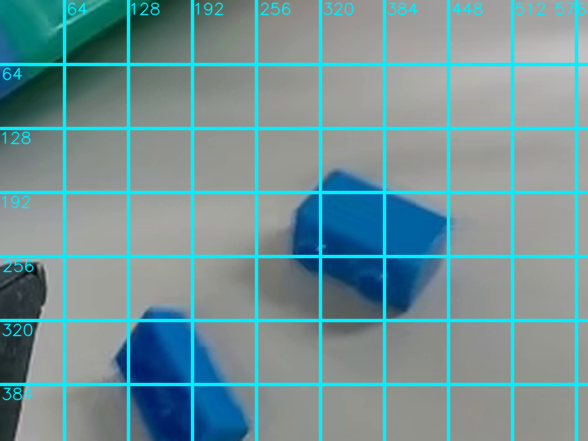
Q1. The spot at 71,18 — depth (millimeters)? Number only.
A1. 228

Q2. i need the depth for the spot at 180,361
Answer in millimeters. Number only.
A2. 166

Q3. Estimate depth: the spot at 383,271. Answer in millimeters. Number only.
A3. 192

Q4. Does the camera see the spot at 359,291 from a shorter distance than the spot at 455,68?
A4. Yes.

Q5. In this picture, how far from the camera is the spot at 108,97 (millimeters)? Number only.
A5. 248

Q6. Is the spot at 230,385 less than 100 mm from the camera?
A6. No.

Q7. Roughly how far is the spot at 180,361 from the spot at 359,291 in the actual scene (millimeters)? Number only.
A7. 48

